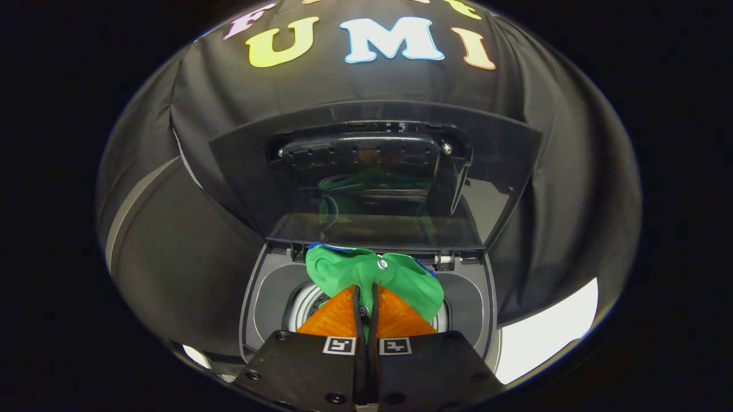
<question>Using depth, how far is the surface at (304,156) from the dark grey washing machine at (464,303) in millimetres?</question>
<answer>312</answer>
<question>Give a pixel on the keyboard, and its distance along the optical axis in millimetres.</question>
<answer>No keyboard in this image.</answer>
